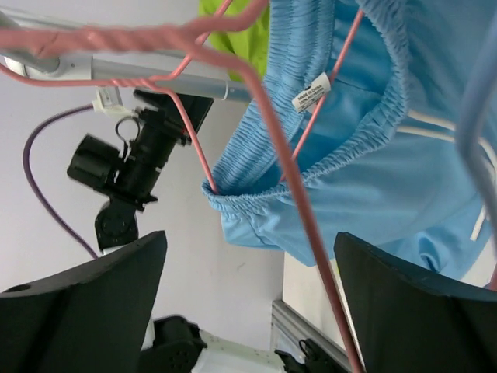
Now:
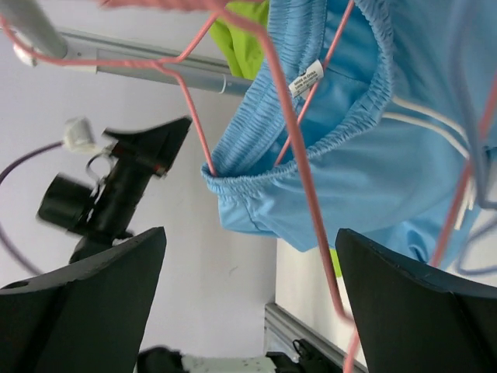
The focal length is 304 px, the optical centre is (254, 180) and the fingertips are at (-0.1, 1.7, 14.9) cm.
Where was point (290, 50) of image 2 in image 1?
[294, 61]
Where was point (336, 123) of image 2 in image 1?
[345, 138]
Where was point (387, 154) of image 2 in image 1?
[403, 167]
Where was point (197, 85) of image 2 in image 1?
[198, 92]
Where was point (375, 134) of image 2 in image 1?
[389, 148]
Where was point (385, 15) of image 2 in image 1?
[399, 24]
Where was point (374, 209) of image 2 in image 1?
[387, 222]
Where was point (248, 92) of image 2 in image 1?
[250, 105]
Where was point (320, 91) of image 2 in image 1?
[328, 104]
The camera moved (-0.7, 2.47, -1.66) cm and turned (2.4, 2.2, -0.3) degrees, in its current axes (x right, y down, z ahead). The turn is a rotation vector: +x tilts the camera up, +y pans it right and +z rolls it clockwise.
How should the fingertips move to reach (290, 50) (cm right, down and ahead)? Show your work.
In image 1: (294, 61)
Lens distortion: small
Without the rotation = (294, 61) rotated by (-2.4, -2.2, 0.3) degrees = (282, 76)
Parallax in y = 76 - 50 = 26 px
Pixels from centre = 76 - 180 = -104 px
Depth = (focal length × move down - pixels from centre × move ahead) / parallax = (304 × 2.47 - (-104) × (-1.66)) / 26 = (750.88 - 172.64) / 26 = 578.24 / 26 = 22.2 cm
Right of the camera = (x - centre x) × depth / focal length = (290 - 254) × 22.2 / 304 = 2.6 cm
Down from the camera = (y - centre y) × depth / focal length = (50 - 180) × 22.2 / 304 = -9.5 cm
From the fingertips = (right, down, depth) - fingertips = (2.6, -9.5, 22.2) - (-0.1, 1.7, 14.9) = (2.7, -11.2, 7.3) cm
If I closed now, would that point be between the fingertips? no
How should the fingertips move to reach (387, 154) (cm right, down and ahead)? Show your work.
In image 1: (403, 167)
Lens distortion: small
Without the rotation = (403, 167) rotated by (-2.4, -2.2, 0.3) degrees = (389, 181)
Parallax in y = 181 - 154 = 27 px
Pixels from centre = 181 - 180 = 1 px
Depth = (focal length × move down - pixels from centre × move ahead) / parallax = (304 × 2.47 - 1 × (-1.66)) / 27 = (750.88 - (-1.66)) / 27 = 752.54 / 27 = 27.9 cm
Right of the camera = (x - centre x) × depth / focal length = (387 - 254) × 27.9 / 304 = 12.2 cm
Down from the camera = (y - centre y) × depth / focal length = (154 - 180) × 27.9 / 304 = -2.4 cm
From the fingertips = (right, down, depth) - fingertips = (12.2, -2.4, 27.9) - (-0.1, 1.7, 14.9) = (12.3, -4.1, 13.0) cm
If I closed now, would that point be between the fingertips? no
